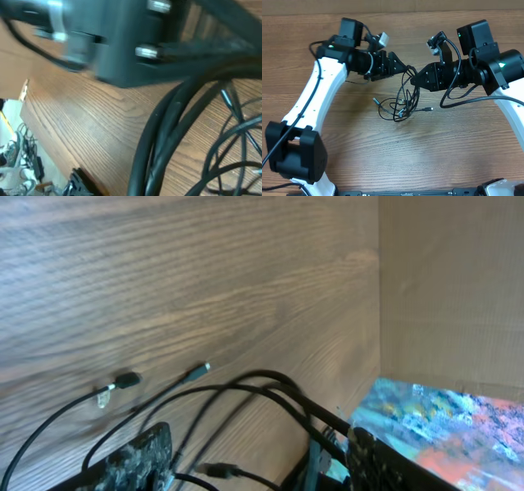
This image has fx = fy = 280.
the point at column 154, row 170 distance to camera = 8.9 cm
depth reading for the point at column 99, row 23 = 13.2 cm
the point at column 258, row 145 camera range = 34.9 cm
